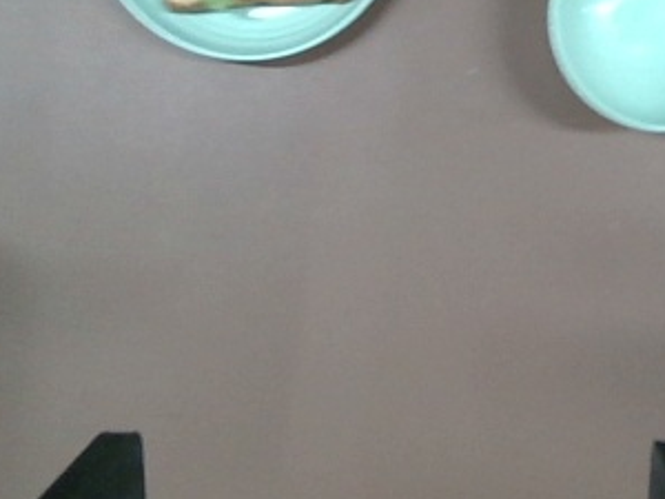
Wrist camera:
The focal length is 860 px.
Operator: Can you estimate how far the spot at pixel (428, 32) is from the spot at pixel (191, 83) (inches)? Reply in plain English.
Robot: 6.2 inches or so.
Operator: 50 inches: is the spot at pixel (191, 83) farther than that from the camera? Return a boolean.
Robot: false
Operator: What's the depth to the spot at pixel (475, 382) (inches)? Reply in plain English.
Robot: About 22.3 inches.
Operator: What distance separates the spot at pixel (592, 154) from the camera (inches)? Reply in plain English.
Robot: I'd estimate 21.2 inches.
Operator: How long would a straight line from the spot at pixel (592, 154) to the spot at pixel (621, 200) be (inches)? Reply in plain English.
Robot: That's roughly 1.4 inches.
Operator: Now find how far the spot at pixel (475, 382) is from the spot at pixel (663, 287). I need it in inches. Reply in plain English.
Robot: About 5.4 inches.
